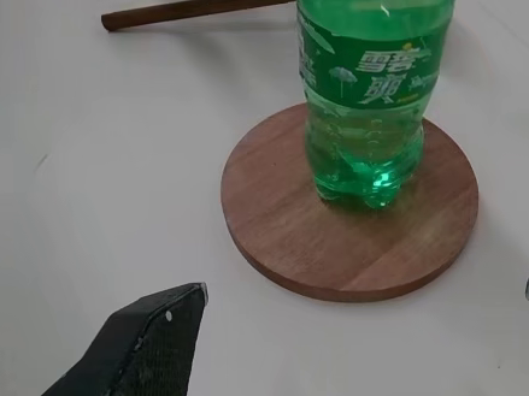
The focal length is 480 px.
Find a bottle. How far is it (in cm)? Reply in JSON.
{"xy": [372, 21], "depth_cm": 16.6}
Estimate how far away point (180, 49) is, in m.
0.345
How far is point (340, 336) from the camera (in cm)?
22.6
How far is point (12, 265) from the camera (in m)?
0.247
